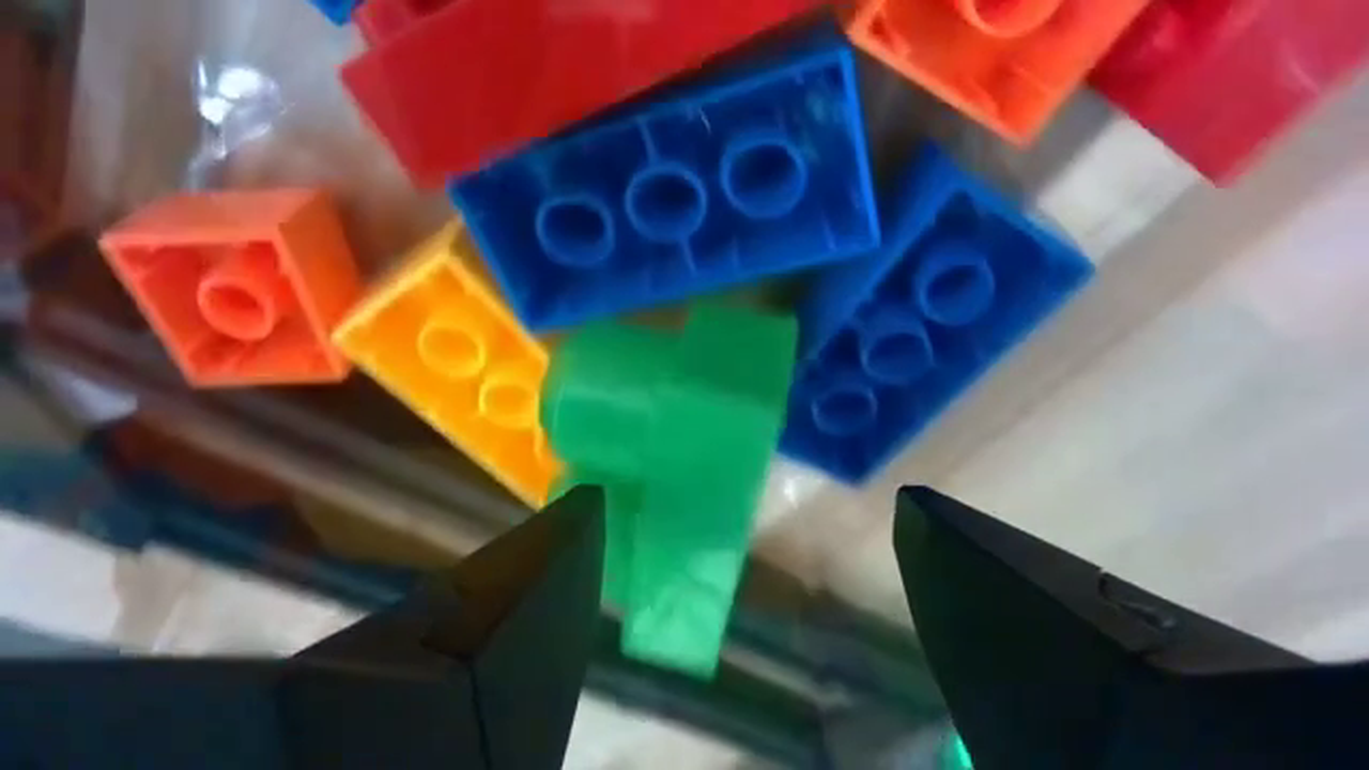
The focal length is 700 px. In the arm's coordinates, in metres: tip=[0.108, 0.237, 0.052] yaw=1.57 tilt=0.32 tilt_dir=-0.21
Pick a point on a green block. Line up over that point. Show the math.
Green block: at (664, 398)
Where the gripper would land: (754, 501)
Offset right in the image ≈ -0.014 m
Offset up in the image ≈ 0.018 m
Image right, in the arm's axes = (cos(yaw), sin(yaw)) = (cos(1.57), sin(1.57)) = (0.001, 1.000)
Image up, in the arm's axes = (-sin(yaw), cos(yaw)) = (-1.000, 0.001)
Move = offset right × image right + offset up × image up = -0.014 × (0.001, 1.000) + 0.018 × (-1.000, 0.001) = (-0.018, -0.014) m
Target = tip + move = (0.108, 0.237) + (-0.018, -0.014) = (0.090, 0.223) m
Distance to move = √((-0.018)² + (-0.014)²) = 0.023 m
Lined up before the move (within 0.02 m)? 0.023 ≥ 0.02, so no
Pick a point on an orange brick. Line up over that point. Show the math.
Orange brick: at (229, 259)
Where the gripper would land: (754, 501)
Offset right in the image ≈ -0.095 m
Offset up in the image ≈ 0.026 m
Image right, in the arm's axes = (cos(yaw), sin(yaw)) = (cos(1.57), sin(1.57)) = (0.001, 1.000)
Image up, in the arm's axes = (-sin(yaw), cos(yaw)) = (-1.000, 0.001)
Move = offset right × image right + offset up × image up = -0.095 × (0.001, 1.000) + 0.026 × (-1.000, 0.001) = (-0.026, -0.095) m
Target = tip + move = (0.108, 0.237) + (-0.026, -0.095) = (0.082, 0.142) m
Distance to move = √((-0.026)² + (-0.095)²) = 0.098 m
Lined up before the move (within 0.02 m)? 0.098 ≥ 0.02, so no
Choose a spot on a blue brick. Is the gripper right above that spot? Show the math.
Blue brick: at (696, 195)
Where the gripper would land: (754, 501)
Offset right in the image ≈ -0.011 m
Offset up in the image ≈ 0.039 m
Image right, in the arm's axes = (cos(yaw), sin(yaw)) = (cos(1.57), sin(1.57)) = (0.001, 1.000)
Image up, in the arm's axes = (-sin(yaw), cos(yaw)) = (-1.000, 0.001)
Move = offset right × image right + offset up × image up = -0.011 × (0.001, 1.000) + 0.039 × (-1.000, 0.001) = (-0.039, -0.011) m
Target = tip + move = (0.108, 0.237) + (-0.039, -0.011) = (0.069, 0.226) m
Distance to move = √((-0.039)² + (-0.011)²) = 0.041 m
Lined up (within 0.02 m)? 0.041 ≥ 0.02, so no
